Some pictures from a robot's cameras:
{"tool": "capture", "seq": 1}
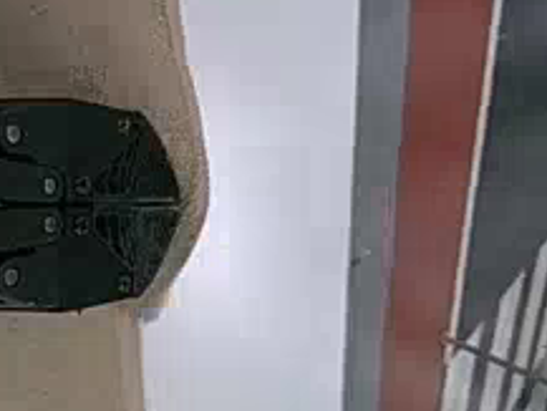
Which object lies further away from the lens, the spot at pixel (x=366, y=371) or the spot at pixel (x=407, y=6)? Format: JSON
{"result": "spot at pixel (x=366, y=371)"}

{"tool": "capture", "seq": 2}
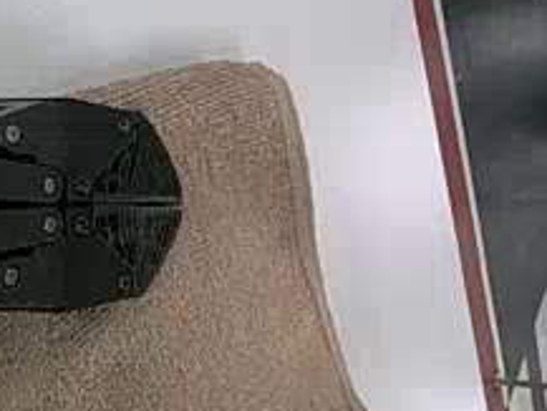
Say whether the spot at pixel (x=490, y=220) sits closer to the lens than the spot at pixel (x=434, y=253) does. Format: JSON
{"result": false}

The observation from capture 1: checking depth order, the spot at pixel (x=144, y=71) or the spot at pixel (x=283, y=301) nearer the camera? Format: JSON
{"result": "spot at pixel (x=144, y=71)"}

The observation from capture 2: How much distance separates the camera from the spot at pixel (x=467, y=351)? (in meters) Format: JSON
{"result_m": 0.48}

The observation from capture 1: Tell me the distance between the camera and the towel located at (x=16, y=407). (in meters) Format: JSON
{"result_m": 0.28}

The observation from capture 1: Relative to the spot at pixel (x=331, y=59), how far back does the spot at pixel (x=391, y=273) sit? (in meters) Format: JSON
{"result_m": 2.17}

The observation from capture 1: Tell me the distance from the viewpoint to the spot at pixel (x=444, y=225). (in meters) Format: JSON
{"result_m": 2.92}

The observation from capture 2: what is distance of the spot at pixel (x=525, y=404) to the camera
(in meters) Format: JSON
{"result_m": 3.75}

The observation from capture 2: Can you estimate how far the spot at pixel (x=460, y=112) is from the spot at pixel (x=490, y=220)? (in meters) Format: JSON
{"result_m": 0.84}

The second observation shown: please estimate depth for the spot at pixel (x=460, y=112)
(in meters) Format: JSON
{"result_m": 2.95}

